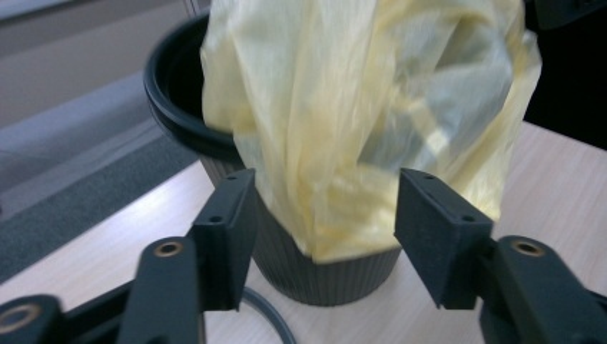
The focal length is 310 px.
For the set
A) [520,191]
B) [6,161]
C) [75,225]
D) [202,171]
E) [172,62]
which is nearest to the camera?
[172,62]

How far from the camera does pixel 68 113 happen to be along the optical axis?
6.161ft

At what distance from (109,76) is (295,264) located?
1.535m

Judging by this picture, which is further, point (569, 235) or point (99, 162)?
point (99, 162)

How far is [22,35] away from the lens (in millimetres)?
1143

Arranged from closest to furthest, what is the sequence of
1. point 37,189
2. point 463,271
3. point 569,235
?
point 463,271, point 569,235, point 37,189

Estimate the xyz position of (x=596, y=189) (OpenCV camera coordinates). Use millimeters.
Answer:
(420, 25, 442)

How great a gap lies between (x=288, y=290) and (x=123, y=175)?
1.390 m

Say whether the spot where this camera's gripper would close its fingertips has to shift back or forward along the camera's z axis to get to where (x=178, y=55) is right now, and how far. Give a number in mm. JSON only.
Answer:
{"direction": "forward", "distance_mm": 149}

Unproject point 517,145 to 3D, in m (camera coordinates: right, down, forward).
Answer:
(0.358, -0.045, 0.514)

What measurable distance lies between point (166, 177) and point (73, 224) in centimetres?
40.6

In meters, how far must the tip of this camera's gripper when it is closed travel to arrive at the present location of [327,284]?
0.216

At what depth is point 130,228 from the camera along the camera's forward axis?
1.491ft

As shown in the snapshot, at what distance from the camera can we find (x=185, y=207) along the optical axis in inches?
18.70

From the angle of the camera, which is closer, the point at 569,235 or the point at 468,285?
the point at 468,285

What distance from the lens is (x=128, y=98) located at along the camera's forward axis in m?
1.947

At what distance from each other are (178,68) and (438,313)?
36.4 centimetres

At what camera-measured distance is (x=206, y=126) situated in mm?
177

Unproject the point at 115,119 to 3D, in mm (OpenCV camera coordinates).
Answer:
(-1087, -306, 1787)

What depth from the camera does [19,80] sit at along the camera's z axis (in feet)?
3.938

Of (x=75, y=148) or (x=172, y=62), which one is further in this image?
(x=75, y=148)

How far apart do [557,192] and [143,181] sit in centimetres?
146.3

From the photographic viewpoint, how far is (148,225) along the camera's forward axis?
0.455 meters

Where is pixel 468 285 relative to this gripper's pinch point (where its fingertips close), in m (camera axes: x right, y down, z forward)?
(0.031, 0.020, -0.039)

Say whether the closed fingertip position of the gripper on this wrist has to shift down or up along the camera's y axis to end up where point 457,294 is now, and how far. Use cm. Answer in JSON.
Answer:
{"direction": "down", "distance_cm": 2.3}

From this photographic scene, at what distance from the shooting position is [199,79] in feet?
0.940

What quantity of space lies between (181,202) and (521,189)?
0.511 m
